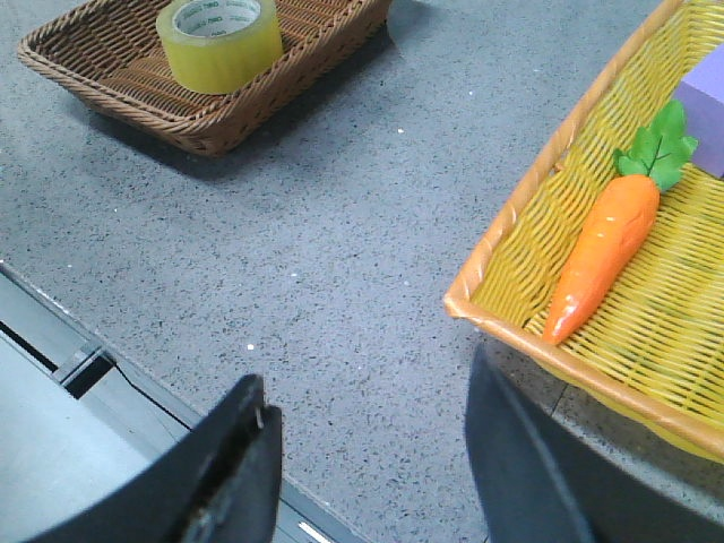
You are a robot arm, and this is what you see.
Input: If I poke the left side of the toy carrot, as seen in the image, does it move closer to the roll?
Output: no
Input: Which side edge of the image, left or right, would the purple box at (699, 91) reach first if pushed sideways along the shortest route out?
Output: right
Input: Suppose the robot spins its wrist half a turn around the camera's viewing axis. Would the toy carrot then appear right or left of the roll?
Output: left
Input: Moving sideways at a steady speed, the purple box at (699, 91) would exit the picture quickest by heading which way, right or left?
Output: right
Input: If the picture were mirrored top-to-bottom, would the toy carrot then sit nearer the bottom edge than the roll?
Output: no
